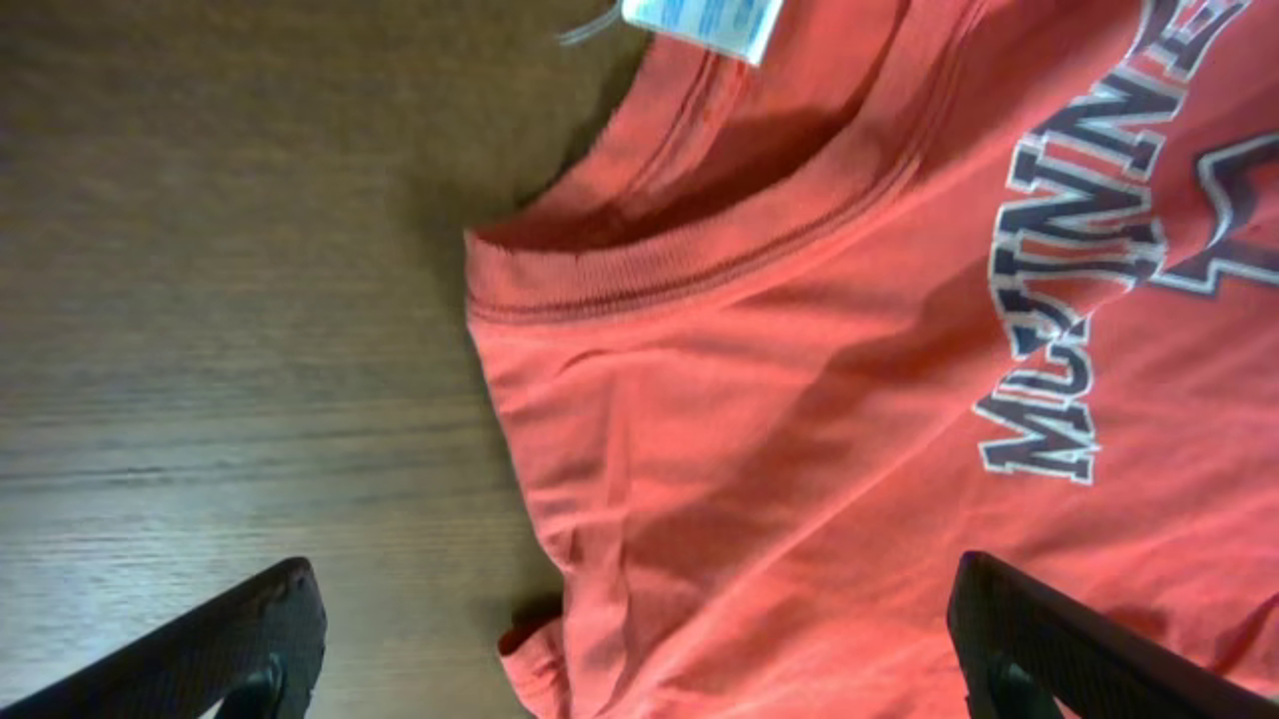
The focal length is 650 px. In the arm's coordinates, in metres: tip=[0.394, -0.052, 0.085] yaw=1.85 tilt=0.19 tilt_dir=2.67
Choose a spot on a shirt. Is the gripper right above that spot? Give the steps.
Shirt: at (876, 302)
Going straight down, the gripper lands at: (596, 384)
Offset right in the picture ≈ 0.082 m
Offset up in the picture ≈ 0.020 m
Picture right, in the arm's axes = (cos(yaw), sin(yaw)) = (cos(1.85), sin(1.85)) = (-0.276, 0.961)
Picture up, in the arm's axes = (-sin(yaw), cos(yaw)) = (-0.961, -0.276)
Move = offset right · picture right + offset up · picture up = 0.082 · (-0.276, 0.961) + 0.020 · (-0.961, -0.276) = (-0.042, 0.073) m
Target = tip + move = (0.394, -0.052) + (-0.042, 0.073) = (0.352, 0.021) m
Length of the move = √((-0.042)² + 0.073²) = 0.084 m
Lined up (within 0.02 m)? 0.084 ≥ 0.02, so no
